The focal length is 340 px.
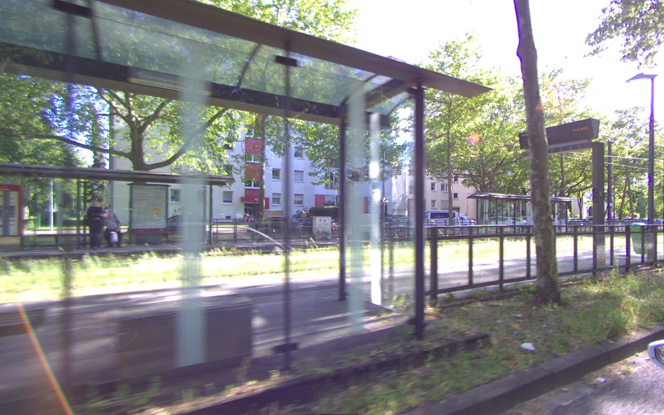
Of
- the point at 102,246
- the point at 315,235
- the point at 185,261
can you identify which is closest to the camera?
the point at 185,261

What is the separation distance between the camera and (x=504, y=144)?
117ft

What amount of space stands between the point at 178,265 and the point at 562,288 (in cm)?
764

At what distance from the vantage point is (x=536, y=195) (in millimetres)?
4760

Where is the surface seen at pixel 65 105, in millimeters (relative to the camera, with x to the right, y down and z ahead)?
(-1490, -556, 1885)

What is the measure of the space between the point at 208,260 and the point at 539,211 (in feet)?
23.1

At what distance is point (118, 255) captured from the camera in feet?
31.6

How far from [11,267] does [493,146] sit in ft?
115

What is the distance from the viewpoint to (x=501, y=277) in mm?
5288

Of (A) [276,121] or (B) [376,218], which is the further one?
(B) [376,218]

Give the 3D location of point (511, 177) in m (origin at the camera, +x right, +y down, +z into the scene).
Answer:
(25.41, -4.51, 48.84)

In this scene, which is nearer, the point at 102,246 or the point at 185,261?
the point at 185,261

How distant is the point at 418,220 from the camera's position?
10.5ft

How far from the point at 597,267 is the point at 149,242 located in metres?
13.2

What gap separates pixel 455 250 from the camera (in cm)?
1235

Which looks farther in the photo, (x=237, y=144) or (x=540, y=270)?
(x=237, y=144)

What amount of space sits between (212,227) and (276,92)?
1205 centimetres

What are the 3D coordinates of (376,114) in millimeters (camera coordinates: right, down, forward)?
(463, -1010, 3756)

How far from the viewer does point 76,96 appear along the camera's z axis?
196 centimetres

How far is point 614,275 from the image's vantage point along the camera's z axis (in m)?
6.20

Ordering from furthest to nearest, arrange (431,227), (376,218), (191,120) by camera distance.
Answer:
(431,227), (376,218), (191,120)

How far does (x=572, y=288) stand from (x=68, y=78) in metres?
6.69

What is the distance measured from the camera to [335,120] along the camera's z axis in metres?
4.75
